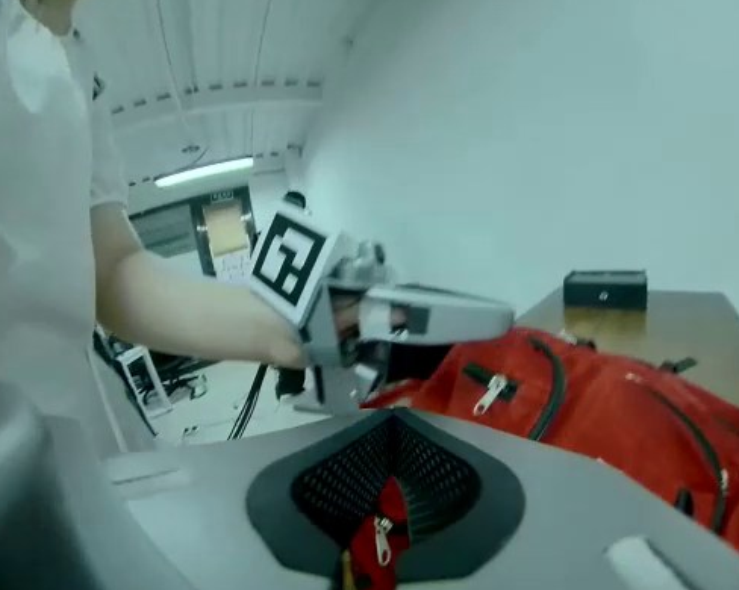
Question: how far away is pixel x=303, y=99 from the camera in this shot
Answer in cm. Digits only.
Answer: 203.0

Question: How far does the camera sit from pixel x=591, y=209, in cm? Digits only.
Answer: 54.2

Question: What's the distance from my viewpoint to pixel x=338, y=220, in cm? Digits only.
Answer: 252.3

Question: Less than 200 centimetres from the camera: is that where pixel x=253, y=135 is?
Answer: no

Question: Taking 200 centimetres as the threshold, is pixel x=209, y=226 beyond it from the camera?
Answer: yes

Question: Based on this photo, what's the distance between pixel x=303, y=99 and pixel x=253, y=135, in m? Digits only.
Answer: 1.164

